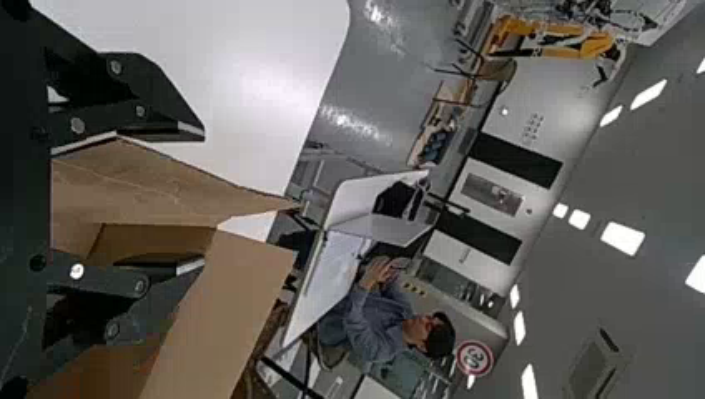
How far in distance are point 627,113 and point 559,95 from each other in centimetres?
251.0

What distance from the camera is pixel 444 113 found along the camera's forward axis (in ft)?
16.213

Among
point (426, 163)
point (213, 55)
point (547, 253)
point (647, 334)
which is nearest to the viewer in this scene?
point (213, 55)

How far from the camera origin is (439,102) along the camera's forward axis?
4513 millimetres

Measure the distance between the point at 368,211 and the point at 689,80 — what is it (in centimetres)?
568.6

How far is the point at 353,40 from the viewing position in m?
2.260

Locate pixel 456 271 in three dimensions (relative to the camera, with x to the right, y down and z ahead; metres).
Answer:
(2.883, 2.078, 10.054)

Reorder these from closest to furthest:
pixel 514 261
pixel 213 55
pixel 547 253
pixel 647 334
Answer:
pixel 213 55 < pixel 647 334 < pixel 547 253 < pixel 514 261

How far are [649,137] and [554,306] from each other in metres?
2.824

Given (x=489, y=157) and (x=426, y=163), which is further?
(x=489, y=157)

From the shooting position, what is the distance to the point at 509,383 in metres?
5.835

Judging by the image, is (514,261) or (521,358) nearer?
(521,358)

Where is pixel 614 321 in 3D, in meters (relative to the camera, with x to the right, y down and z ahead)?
(2.650, 1.262, 3.619)

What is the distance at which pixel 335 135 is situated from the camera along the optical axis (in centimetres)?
258.2

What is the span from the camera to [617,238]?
4460 millimetres

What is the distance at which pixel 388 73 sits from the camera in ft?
9.560

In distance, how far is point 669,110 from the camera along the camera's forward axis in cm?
482.7

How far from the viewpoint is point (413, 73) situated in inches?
133.65

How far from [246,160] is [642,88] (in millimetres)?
8236

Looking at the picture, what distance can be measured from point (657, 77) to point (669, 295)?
4699 mm

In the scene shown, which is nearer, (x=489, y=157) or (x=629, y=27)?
(x=629, y=27)

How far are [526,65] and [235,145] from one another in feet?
34.181

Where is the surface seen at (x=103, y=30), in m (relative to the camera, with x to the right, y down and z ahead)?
(-0.179, -0.120, 0.257)
